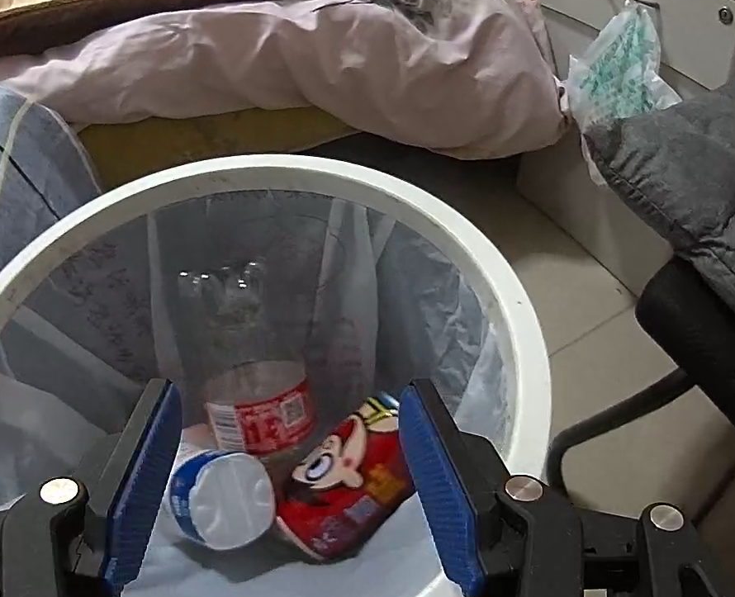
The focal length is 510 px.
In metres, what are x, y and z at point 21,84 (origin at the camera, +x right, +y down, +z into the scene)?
(-0.422, -0.266, 0.485)

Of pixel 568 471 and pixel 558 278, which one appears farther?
pixel 558 278

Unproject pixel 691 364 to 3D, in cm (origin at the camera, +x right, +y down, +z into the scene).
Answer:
(24.4, 5.2, 32.3)

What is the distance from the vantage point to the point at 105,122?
1.817 feet

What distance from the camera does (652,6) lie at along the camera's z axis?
1.743 ft

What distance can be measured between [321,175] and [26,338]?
16.5 centimetres

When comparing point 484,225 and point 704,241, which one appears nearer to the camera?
point 704,241

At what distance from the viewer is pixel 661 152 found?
34.6cm

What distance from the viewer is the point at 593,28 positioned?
652mm

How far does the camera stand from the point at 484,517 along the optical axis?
0.251 feet

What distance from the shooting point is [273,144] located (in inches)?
27.57

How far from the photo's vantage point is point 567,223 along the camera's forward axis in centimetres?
93.1

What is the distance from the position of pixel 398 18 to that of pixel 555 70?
292mm

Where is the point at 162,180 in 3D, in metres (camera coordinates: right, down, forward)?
(-0.103, -0.060, 0.239)

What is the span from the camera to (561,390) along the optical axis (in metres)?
0.734

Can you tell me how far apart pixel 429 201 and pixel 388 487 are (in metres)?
0.136

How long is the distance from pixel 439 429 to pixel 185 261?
201mm

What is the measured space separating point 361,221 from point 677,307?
25.8 centimetres

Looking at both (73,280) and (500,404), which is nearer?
(500,404)

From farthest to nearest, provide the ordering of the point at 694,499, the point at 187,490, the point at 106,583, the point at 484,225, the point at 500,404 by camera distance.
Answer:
1. the point at 484,225
2. the point at 694,499
3. the point at 187,490
4. the point at 500,404
5. the point at 106,583

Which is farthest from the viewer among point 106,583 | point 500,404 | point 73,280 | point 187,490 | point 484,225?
point 484,225

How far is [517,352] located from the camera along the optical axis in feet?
0.547

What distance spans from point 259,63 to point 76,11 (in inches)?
10.21
